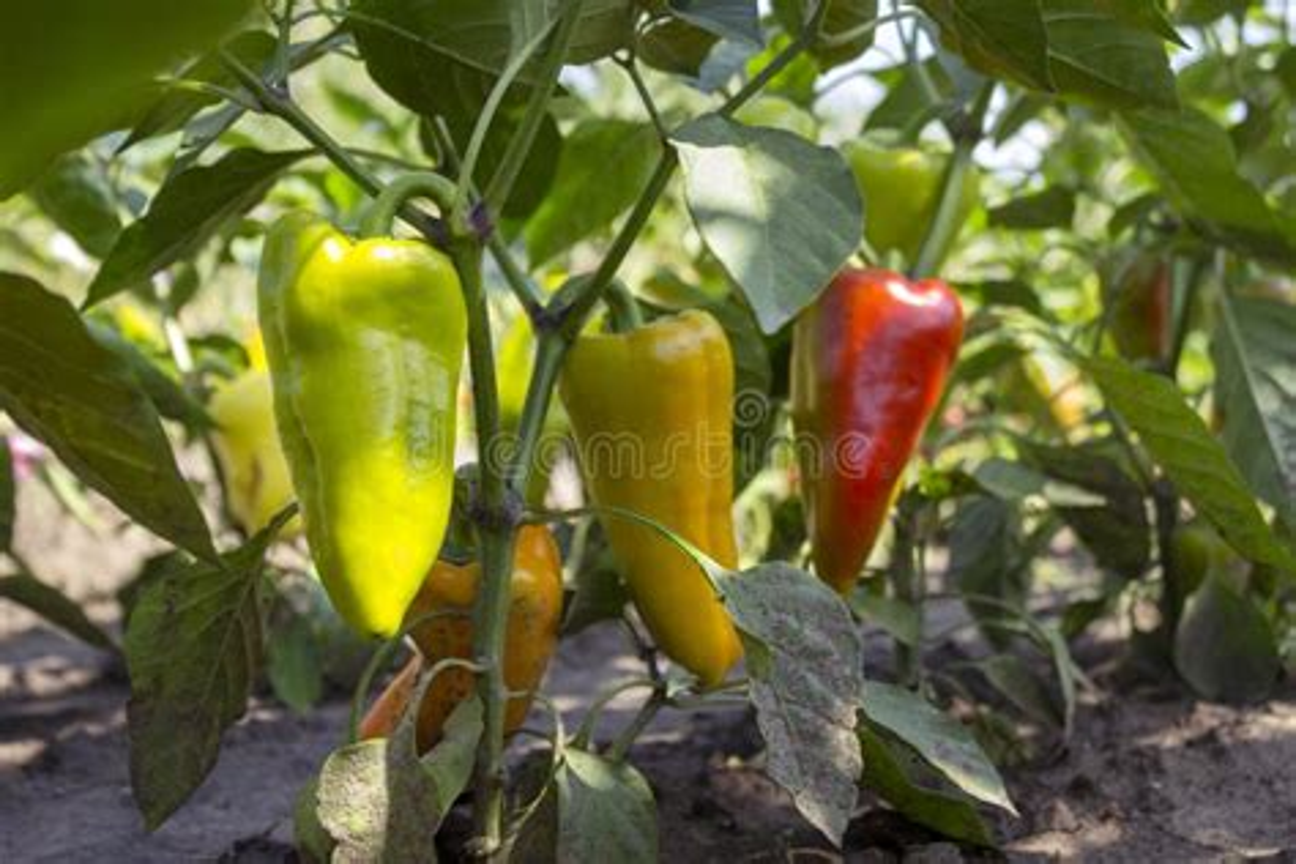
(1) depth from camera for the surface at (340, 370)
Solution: 27.5 in
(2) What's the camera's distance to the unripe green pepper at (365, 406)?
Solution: 27.6 in
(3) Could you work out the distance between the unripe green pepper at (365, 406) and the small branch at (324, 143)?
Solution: 3.4 in
